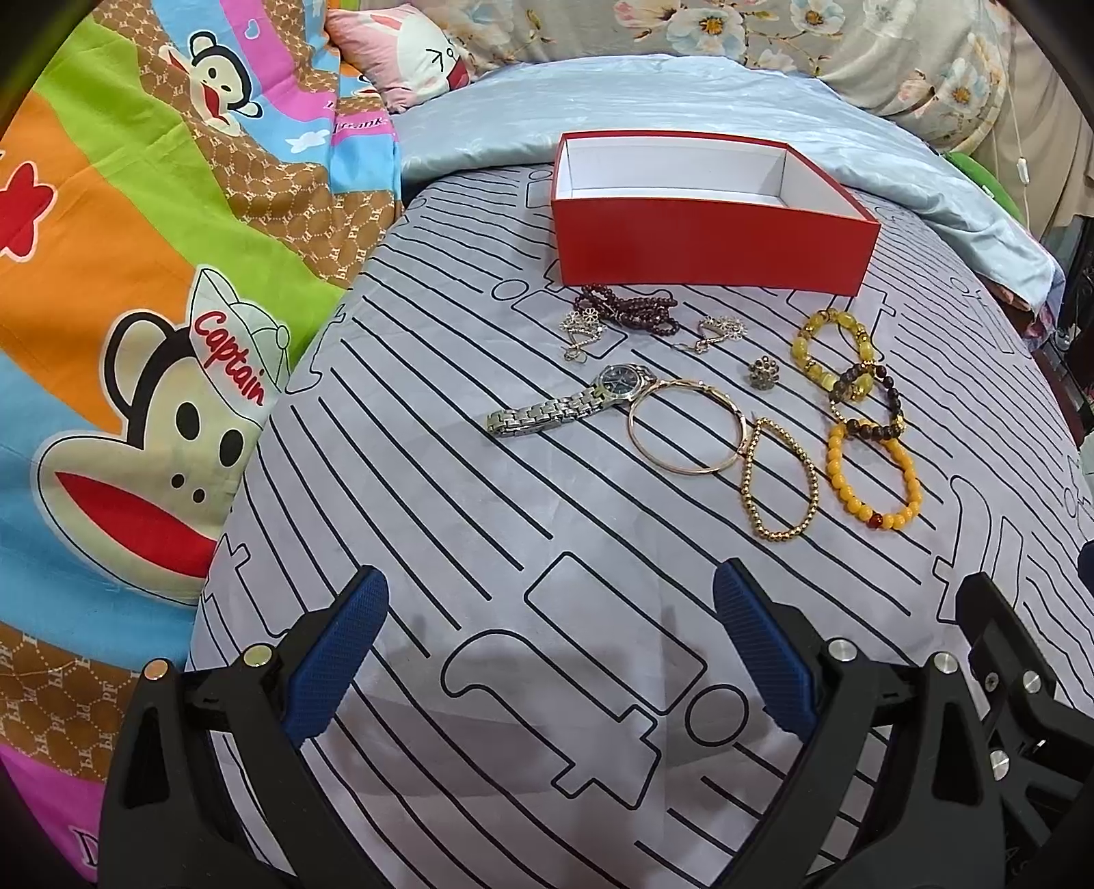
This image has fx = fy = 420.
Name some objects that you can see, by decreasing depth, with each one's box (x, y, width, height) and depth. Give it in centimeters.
gold earring: [561, 308, 43, 55], 25.0 cm
dark brown bead bracelet: [574, 285, 107, 51], 24.7 cm
gold earring: [673, 316, 73, 38], 23.7 cm
red box: [551, 131, 329, 165], 21.9 cm
silver wristwatch: [485, 364, 171, 72], 21.6 cm
round beaded ring: [791, 310, 85, 91], 20.8 cm
round beaded ring: [749, 356, 30, 34], 20.5 cm
round beaded ring: [829, 363, 76, 78], 17.8 cm
round beaded ring: [827, 423, 95, 107], 15.6 cm

